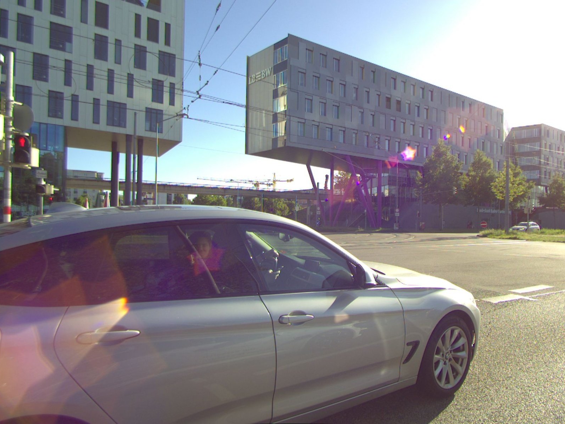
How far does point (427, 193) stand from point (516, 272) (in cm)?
4758

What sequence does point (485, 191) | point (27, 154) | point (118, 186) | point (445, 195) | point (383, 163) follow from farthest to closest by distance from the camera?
point (383, 163), point (118, 186), point (485, 191), point (445, 195), point (27, 154)

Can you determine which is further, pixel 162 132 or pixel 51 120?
pixel 162 132

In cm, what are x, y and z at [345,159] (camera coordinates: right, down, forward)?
(1067, -855, 5864)

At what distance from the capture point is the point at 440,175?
51937 millimetres

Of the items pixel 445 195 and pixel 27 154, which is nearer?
pixel 27 154

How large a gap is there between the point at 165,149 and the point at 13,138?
4583 cm

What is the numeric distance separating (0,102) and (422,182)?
53.3m

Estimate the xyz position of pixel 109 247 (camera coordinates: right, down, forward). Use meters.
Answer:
(-1.17, 0.23, 2.38)

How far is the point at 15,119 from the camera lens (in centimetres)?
747

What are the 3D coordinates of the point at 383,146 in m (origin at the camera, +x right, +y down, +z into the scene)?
(18.51, -11.53, 62.97)

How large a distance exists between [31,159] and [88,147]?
48.5m

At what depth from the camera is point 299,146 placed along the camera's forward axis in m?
53.5

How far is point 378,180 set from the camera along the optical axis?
2451 inches

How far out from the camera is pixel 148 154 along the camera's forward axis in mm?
55143

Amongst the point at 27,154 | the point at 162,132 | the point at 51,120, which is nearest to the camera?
the point at 27,154

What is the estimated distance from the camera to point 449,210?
240ft

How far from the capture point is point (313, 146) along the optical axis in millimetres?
54623

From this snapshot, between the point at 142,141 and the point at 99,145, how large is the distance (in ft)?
26.2

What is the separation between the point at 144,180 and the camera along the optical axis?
215 feet

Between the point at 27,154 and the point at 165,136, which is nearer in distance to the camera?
the point at 27,154

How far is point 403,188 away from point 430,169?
57.7ft

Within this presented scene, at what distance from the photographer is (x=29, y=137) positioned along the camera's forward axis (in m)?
7.52
